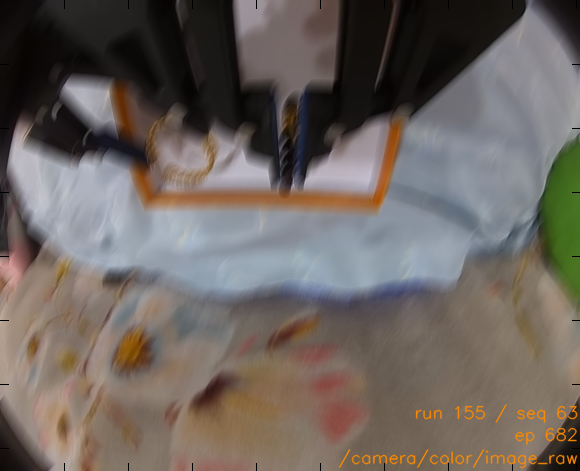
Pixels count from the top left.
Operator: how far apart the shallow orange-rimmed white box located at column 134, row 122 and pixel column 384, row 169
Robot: 0.214 m
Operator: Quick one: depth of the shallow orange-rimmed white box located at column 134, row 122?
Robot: 0.143 m
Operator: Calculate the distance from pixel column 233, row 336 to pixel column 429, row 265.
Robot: 0.217 m
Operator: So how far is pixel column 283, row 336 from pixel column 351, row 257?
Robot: 0.104 m
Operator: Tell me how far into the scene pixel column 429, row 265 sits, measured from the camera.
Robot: 0.191 m
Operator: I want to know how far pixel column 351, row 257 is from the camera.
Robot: 0.201 m
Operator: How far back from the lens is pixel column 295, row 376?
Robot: 0.173 m
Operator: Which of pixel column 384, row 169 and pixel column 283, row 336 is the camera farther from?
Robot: pixel column 283, row 336
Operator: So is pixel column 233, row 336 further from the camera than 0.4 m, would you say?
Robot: no
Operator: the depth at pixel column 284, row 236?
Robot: 0.202 m
